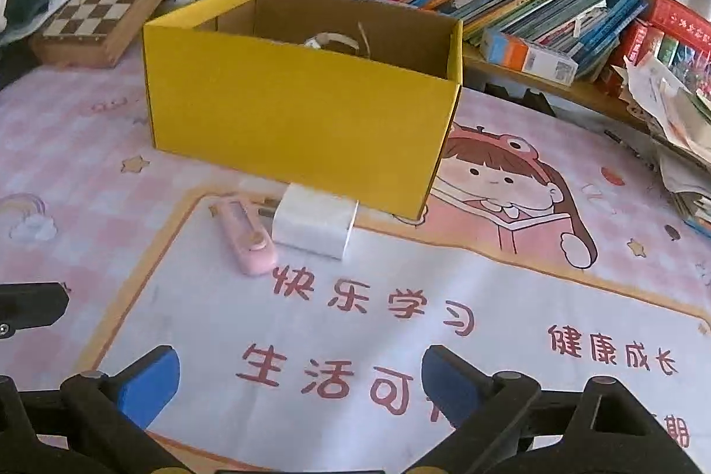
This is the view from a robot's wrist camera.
If the yellow box at (301, 116) were set centered on the pink case at (247, 232), would some of the pink case at (247, 232) still show around it when seen from above?
No.
Pulling the pink case at (247, 232) to centre it in the picture: is the trailing edge its left or right side?
Left.
If a label said the yellow box at (301, 116) is shorter than the pink case at (247, 232), would the label be inaccurate?
Yes.
